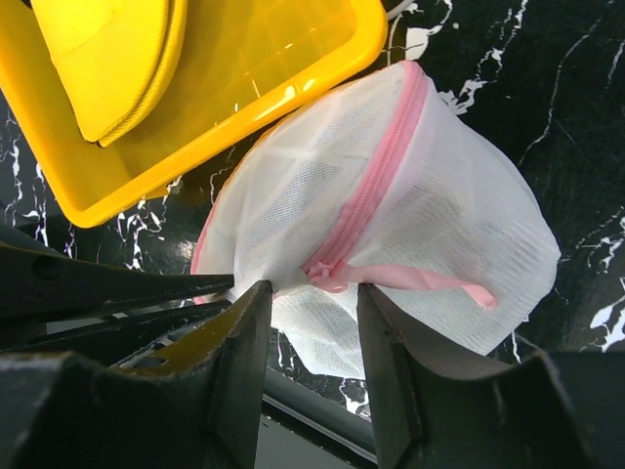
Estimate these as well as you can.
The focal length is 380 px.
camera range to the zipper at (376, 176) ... 13.1 centimeters
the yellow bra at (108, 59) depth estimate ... 24.8 centimeters
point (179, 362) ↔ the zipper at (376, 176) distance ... 8.7 centimeters
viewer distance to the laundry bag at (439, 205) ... 14.0 centimeters
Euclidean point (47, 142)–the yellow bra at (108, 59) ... 8.7 centimeters
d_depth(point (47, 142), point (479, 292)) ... 12.7 centimeters
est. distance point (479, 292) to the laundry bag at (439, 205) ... 4.3 centimeters
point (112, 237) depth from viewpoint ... 34.1 centimeters
